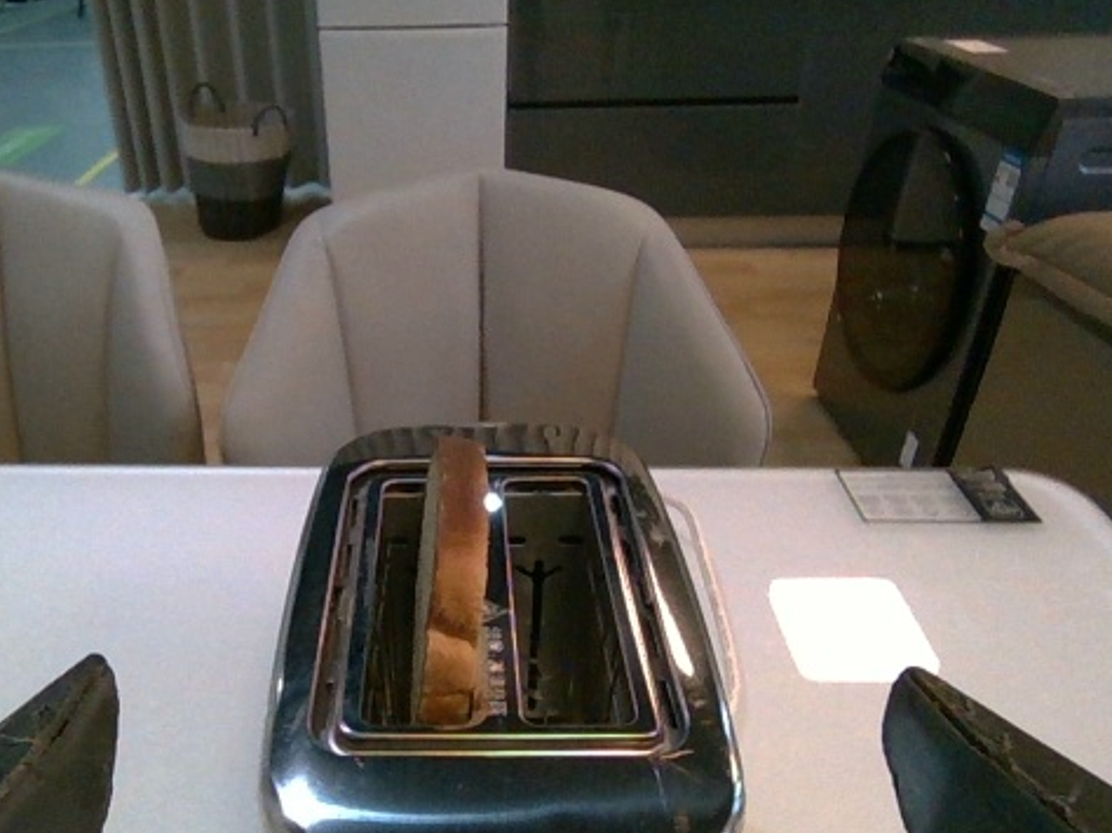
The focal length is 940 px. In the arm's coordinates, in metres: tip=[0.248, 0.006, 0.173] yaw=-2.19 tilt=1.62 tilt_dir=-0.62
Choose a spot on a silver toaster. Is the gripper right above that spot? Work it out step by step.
Silver toaster: at (496, 777)
Spot straight below the gripper: below the image
Error right in the image ≈ 0.009 m
Error up in the image ≈ 0.132 m
Image right, in the arm's axes = (cos(yaw), sin(yaw)) = (cos(-2.19), sin(-2.19)) = (-0.580, -0.814)
Image up, in the arm's axes = (-sin(yaw), cos(yaw)) = (0.814, -0.580)
Move = error right × image right + error up × image up = 0.009 × (-0.580, -0.814) + 0.132 × (0.814, -0.580) = (0.102, -0.084) m
Target = tip + move = (0.248, 0.006) + (0.102, -0.084) = (0.350, -0.078) m
Distance to move = √(0.102² + (-0.084)²) = 0.132 m
Lined up (within 0.02 m)? 0.132 ≥ 0.02, so no
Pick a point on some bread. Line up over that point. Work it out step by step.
Bread: at (453, 569)
Spot straight below the gripper: below the image
Error right in the image ≈ -0.002 m
Error up in the image ≈ 0.190 m
Image right, in the arm's axes = (cos(yaw), sin(yaw)) = (cos(-2.19), sin(-2.19)) = (-0.580, -0.814)
Image up, in the arm's axes = (-sin(yaw), cos(yaw)) = (0.814, -0.580)
Move = error right × image right + error up × image up = -0.002 × (-0.580, -0.814) + 0.190 × (0.814, -0.580) = (0.156, -0.109) m
Target = tip + move = (0.248, 0.006) + (0.156, -0.109) = (0.404, -0.103) m
Distance to move = √(0.156² + (-0.109)²) = 0.190 m
Lined up before moving (within 0.02 m)? 0.190 ≥ 0.02, so no
